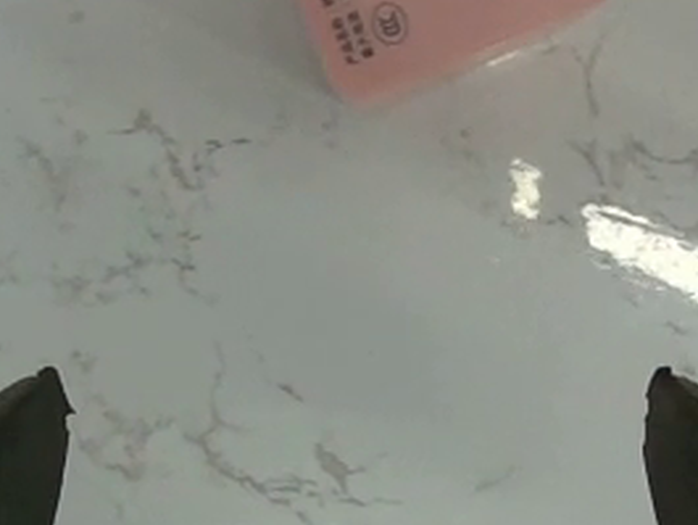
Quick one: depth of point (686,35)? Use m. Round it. 0.24
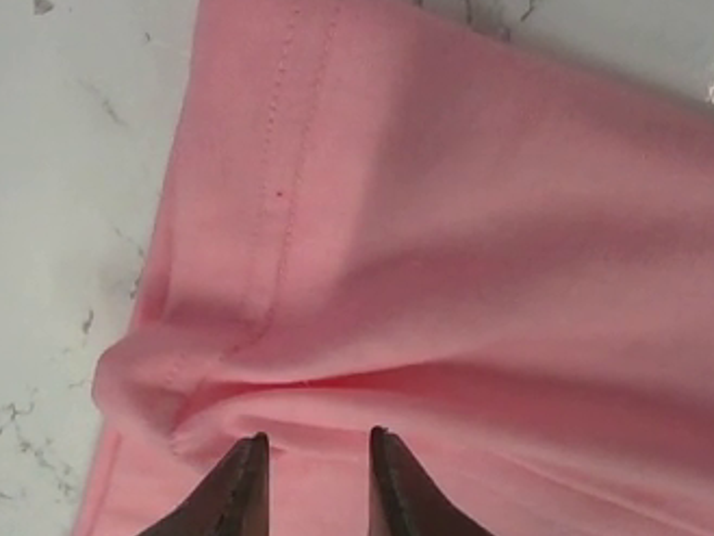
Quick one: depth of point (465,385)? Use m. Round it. 0.18
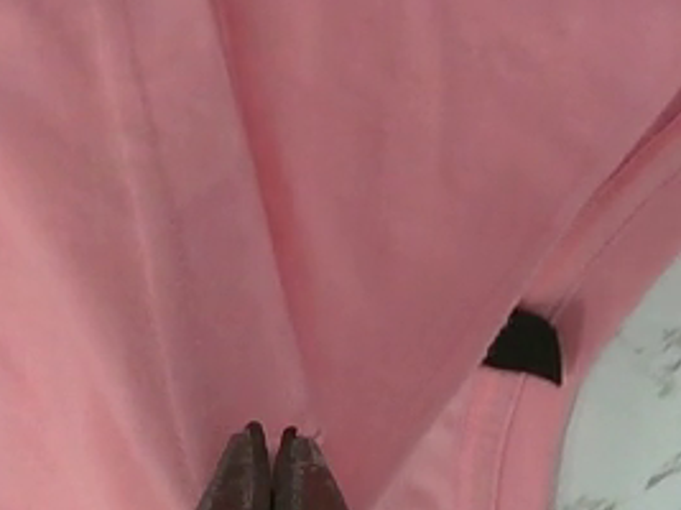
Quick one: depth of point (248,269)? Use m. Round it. 0.24
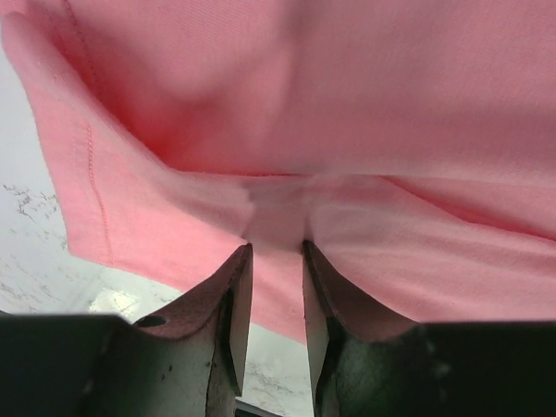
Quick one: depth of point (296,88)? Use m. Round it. 0.10
